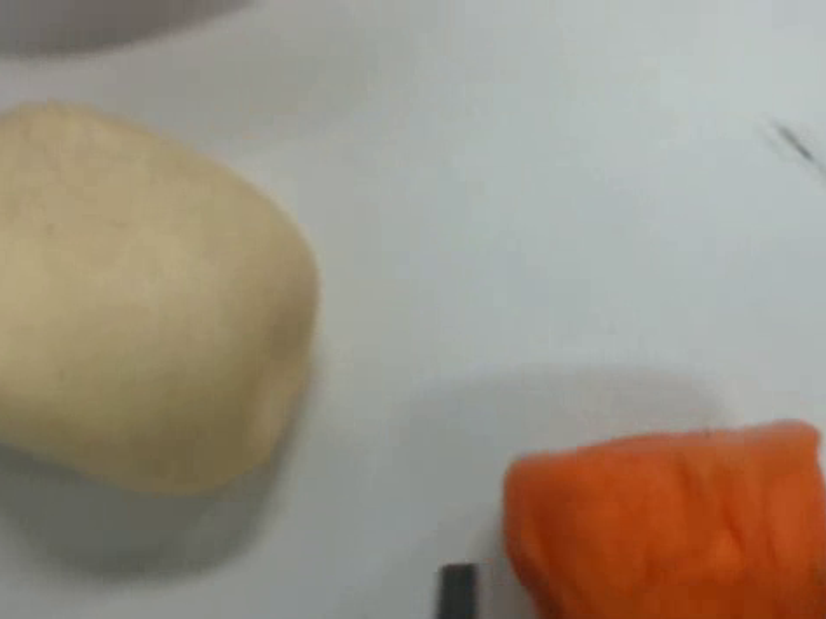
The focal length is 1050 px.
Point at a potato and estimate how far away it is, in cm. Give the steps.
Position in the image: (112, 295)
Edge pixels: (52, 463), (171, 139)
Span in pixels = sqrt((171 - 52)^2 + (463 - 139)^2) = 345 px
True span: about 6.7 cm
Depth = focal length * true span / span in pixels = 1050 * 6.7 / 345 = 20.4 cm
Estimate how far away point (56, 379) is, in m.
0.189
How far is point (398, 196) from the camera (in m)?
0.250
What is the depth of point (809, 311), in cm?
24.3
